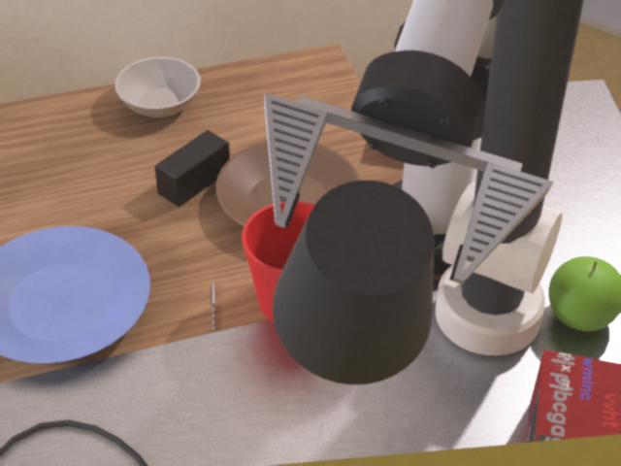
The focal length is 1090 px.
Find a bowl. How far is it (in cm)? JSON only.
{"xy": [157, 85], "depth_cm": 122.3}
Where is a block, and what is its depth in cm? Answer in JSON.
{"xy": [191, 168], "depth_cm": 107.6}
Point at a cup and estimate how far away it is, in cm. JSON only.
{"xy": [358, 284], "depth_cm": 50.5}
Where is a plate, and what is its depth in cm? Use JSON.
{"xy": [68, 293], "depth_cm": 100.4}
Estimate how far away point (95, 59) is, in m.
1.578
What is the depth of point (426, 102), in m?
0.569
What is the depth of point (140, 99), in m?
1.208
